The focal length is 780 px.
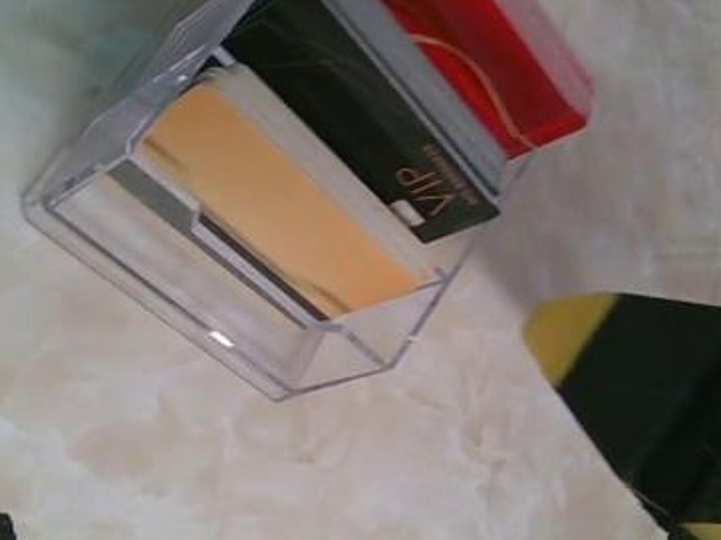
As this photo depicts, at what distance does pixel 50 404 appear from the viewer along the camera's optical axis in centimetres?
21.5

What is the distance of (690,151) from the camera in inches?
17.16

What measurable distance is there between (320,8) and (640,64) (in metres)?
0.265

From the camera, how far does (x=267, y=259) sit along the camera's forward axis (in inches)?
9.06

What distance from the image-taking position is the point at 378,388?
0.292 m

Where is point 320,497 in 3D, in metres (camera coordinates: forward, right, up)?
(0.275, -0.014, -0.080)

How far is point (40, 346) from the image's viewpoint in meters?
0.213

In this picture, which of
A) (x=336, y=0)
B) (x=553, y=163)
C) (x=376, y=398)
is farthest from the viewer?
(x=553, y=163)

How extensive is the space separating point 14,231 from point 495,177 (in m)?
0.135

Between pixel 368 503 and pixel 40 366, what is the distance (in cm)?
13.3

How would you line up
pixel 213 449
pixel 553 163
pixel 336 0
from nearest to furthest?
pixel 336 0
pixel 213 449
pixel 553 163

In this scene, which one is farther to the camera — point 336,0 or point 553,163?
point 553,163

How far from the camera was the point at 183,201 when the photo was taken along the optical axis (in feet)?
0.705

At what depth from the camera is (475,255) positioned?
32.6cm

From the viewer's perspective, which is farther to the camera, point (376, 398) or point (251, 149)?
point (376, 398)

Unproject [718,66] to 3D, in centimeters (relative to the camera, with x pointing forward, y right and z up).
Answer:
(45.7, 20.7, 11.8)

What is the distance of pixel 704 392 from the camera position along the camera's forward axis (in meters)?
0.218

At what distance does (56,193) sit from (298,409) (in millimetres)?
111

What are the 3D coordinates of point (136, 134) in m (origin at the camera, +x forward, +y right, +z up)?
(0.183, -0.053, 0.032)

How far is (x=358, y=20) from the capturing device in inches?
7.74

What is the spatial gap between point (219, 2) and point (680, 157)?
305 millimetres

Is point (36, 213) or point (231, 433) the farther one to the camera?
point (231, 433)

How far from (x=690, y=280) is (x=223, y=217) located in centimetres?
31.2
